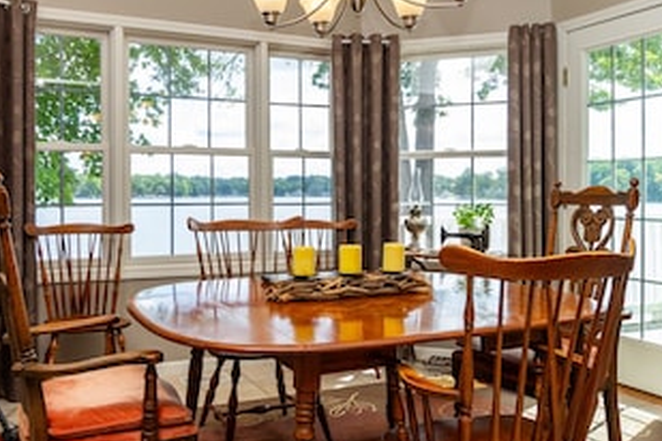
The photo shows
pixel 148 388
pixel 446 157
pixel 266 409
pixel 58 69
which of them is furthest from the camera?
pixel 446 157

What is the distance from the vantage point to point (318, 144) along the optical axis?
15.3ft

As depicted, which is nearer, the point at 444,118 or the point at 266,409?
the point at 266,409

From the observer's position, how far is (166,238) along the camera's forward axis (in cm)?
420

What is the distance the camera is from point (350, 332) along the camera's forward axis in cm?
178

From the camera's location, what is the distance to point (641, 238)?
3.95m

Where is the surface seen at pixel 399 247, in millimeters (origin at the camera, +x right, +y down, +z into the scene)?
(259, 103, 2752)

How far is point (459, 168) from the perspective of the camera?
4702 mm

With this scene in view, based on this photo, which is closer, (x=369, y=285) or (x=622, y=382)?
(x=369, y=285)

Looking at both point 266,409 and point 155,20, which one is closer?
point 266,409

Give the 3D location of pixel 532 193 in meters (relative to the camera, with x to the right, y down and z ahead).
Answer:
(1.20, -0.16, 4.33)

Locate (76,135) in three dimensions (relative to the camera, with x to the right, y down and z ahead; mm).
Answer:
(-1452, -482, 3880)

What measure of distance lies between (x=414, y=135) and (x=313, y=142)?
2.24 feet

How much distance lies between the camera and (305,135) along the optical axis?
4.63m

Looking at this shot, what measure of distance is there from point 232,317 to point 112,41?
2530mm

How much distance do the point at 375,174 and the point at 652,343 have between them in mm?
1793

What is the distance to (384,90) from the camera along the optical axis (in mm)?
4473

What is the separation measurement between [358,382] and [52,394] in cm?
224

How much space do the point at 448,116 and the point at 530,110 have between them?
0.59 metres

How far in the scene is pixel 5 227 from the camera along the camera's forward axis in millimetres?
1877

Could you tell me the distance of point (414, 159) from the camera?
4.75 meters

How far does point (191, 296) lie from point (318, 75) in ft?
8.55

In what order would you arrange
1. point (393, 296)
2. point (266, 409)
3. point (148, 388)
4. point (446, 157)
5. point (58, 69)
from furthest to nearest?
point (446, 157) > point (58, 69) > point (266, 409) > point (393, 296) > point (148, 388)
